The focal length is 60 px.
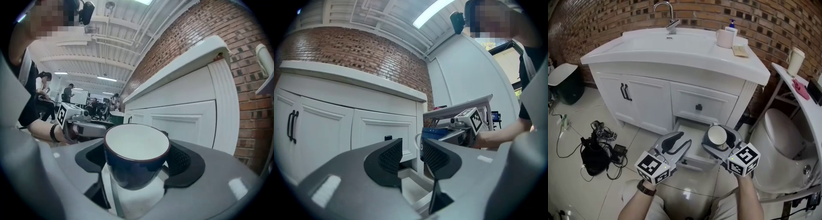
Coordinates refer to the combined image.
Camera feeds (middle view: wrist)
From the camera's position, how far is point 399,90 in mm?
289

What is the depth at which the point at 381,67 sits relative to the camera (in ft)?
2.65

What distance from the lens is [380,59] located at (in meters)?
0.82

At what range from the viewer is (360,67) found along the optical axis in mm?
621

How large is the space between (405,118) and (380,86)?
0.612ft

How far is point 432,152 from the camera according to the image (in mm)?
73

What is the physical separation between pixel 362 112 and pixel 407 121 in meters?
0.20

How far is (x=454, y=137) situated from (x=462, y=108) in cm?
44.5

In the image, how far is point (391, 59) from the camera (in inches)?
38.01

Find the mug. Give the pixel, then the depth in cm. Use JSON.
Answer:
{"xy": [433, 133], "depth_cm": 15.0}

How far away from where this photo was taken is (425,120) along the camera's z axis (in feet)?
3.45

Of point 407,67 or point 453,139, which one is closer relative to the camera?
point 453,139

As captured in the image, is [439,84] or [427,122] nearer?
[427,122]

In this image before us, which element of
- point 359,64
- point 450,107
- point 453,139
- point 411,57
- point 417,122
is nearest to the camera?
point 453,139

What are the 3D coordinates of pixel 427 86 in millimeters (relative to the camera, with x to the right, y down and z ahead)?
(369, -520, 1422)

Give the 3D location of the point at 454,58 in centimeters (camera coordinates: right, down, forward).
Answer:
(99.7, -119.3, 111.7)

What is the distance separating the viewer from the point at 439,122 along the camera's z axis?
1.10 m

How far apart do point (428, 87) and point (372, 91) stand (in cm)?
137.5
